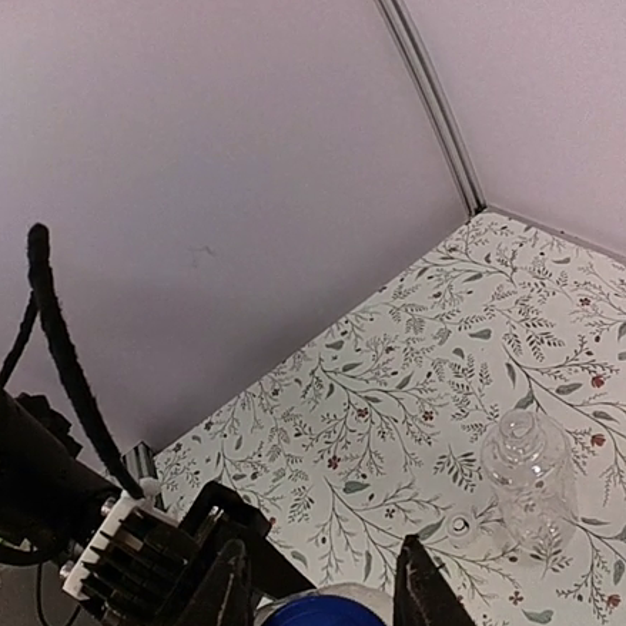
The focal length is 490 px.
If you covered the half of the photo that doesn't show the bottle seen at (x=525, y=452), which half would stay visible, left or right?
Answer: right
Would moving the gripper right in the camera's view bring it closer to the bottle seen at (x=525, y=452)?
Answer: yes
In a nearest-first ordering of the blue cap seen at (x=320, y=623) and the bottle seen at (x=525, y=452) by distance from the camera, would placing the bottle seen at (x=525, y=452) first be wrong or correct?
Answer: wrong
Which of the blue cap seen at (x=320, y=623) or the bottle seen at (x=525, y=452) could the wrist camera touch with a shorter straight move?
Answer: the blue cap
